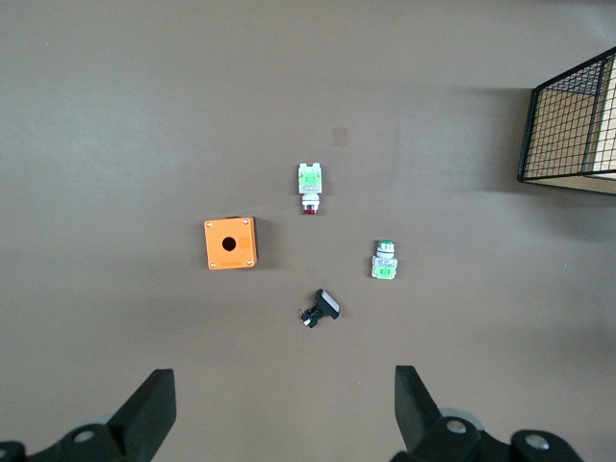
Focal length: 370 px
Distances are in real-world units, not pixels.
- How distant is pixel <178, 406> from pixel <194, 282>?
- 233 mm
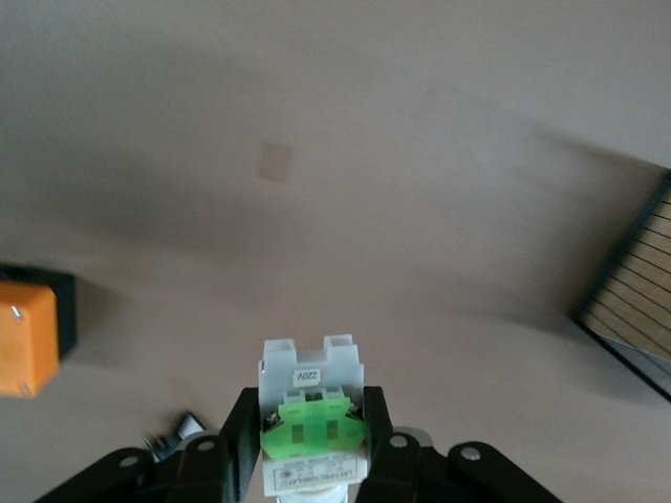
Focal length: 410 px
- How distant is pixel <190, 333> from pixel <542, 449>?
- 406 mm
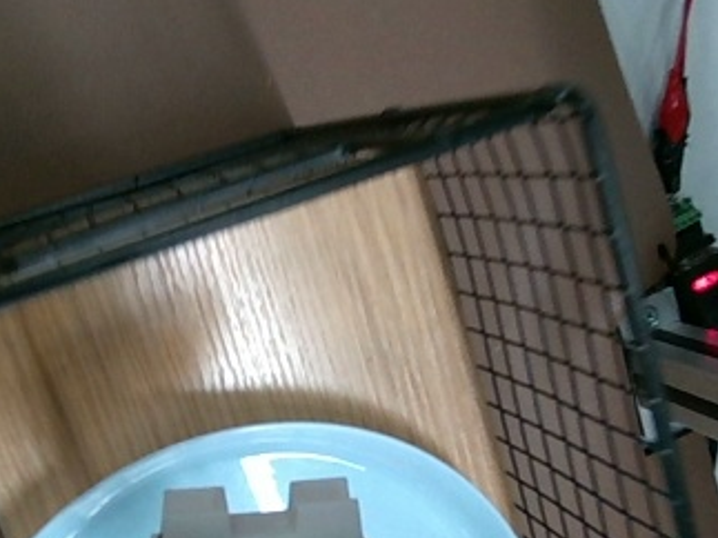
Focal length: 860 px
- How distant is pixel <136, 103> from pixel <316, 250>?
- 171 mm
